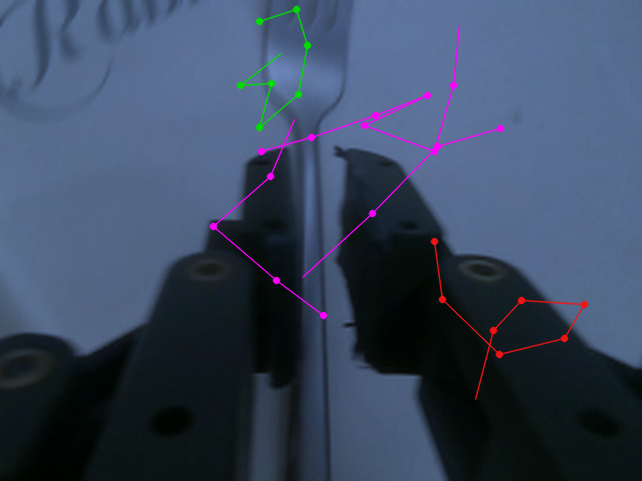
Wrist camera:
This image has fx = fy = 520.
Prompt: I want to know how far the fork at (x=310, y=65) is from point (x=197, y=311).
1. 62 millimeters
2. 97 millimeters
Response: 2

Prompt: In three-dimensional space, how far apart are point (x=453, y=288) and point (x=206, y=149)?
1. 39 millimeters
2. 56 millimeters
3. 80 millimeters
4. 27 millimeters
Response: 3

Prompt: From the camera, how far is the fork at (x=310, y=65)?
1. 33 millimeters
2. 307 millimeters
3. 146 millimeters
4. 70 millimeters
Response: 3

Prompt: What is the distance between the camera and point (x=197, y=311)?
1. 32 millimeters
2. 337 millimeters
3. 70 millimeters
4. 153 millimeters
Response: 3

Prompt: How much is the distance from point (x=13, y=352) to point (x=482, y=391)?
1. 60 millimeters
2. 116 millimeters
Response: 1

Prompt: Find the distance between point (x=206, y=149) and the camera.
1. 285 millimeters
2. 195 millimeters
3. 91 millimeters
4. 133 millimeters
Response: 4

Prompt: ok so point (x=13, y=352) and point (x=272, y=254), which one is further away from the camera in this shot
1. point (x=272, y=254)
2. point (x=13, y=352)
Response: 1

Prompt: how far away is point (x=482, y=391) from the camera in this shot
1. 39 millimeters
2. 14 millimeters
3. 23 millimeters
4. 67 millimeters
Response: 4

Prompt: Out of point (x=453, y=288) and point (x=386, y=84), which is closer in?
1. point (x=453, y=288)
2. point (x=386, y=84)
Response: 1

